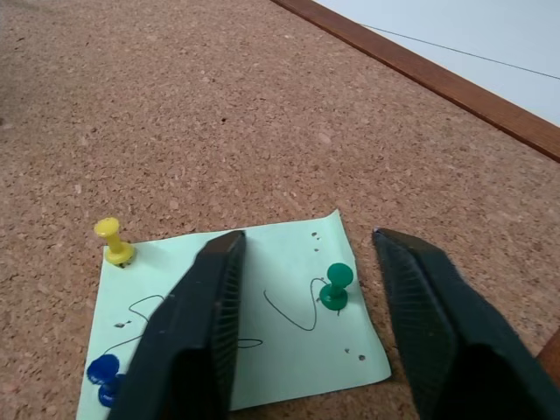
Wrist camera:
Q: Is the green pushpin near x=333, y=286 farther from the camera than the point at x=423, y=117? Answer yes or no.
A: No
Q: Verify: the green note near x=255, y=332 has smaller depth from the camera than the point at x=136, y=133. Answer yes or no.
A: Yes
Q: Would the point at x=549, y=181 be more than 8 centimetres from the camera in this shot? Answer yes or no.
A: Yes
